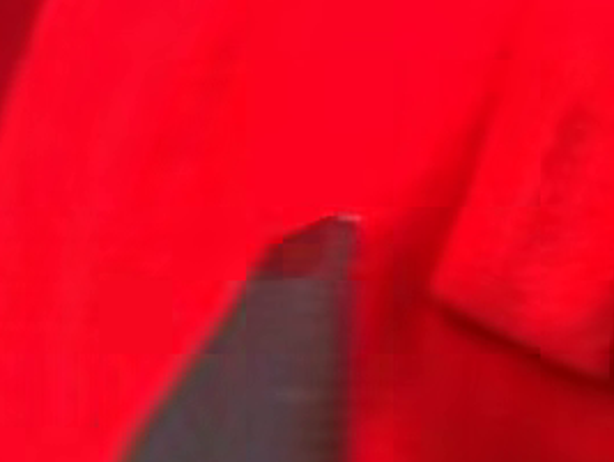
Please determine how far apart point [461, 159] and point [486, 31] are. Give it in inches.
0.6
farther from camera: point [461, 159] than point [88, 260]? Return a boolean.
False
Tell me how far into the scene point [486, 31] sits, measured from the camera. Give it in inches.
4.2
Estimate depth: point [226, 327]. Give it in inches.
3.1
Work out how far point [553, 63] is from the camera's viewpoint. Give it in inches.
3.9
How far away does point [226, 152] sit from the point where this was shot? Give it in inches.
4.7
